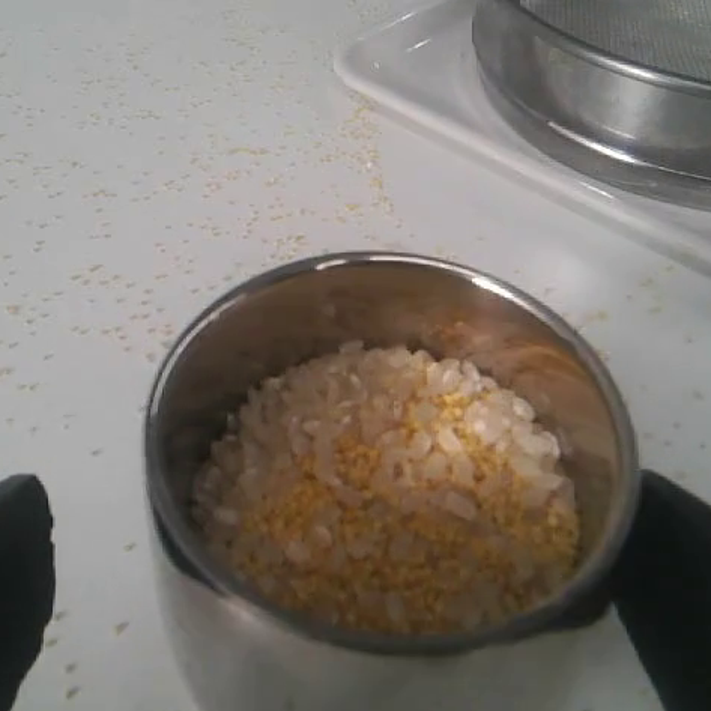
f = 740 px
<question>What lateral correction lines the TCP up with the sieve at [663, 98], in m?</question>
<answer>0.10 m to the right, roughly.</answer>
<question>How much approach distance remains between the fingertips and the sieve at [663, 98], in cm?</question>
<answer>Still 14 cm.</answer>
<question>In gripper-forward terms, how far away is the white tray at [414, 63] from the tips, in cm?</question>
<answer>About 25 cm, forward only.</answer>
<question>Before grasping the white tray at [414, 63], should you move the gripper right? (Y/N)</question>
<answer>Y</answer>
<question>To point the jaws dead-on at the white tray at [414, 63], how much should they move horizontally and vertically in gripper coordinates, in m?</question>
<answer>It's 0.04 m to the right and 0.07 m up in the gripper's frame.</answer>
